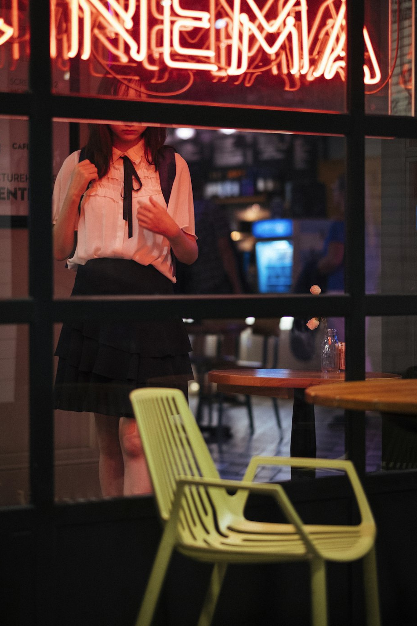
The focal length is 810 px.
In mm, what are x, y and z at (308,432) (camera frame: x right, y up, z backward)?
(360, -428, -2903)

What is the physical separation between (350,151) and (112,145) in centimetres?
80

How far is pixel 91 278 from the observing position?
2.61m

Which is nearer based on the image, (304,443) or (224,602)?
(224,602)

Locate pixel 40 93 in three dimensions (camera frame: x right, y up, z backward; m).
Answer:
(-0.42, 0.55, -2.04)

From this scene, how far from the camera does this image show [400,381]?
219cm

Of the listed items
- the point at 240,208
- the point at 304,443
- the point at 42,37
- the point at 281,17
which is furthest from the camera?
the point at 240,208

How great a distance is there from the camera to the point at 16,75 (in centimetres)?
214

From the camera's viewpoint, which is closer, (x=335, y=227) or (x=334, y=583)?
(x=334, y=583)

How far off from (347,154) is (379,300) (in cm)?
44

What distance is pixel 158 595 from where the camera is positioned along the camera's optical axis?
6.14 ft

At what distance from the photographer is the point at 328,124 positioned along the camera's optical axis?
7.74 feet

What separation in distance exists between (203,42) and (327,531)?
1.39 m

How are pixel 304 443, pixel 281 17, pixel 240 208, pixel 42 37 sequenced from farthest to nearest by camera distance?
pixel 240 208 → pixel 304 443 → pixel 281 17 → pixel 42 37

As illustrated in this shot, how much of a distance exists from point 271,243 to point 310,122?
5774mm

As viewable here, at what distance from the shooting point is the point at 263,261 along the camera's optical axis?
303 inches

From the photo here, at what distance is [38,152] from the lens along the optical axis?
204cm

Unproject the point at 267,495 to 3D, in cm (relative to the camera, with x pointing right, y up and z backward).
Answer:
(16, -51, -227)

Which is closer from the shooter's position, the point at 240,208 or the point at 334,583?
the point at 334,583

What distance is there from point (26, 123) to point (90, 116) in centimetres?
18

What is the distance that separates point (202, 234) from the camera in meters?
4.28

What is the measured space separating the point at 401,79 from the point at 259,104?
0.54 m

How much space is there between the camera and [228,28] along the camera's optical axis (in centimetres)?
237
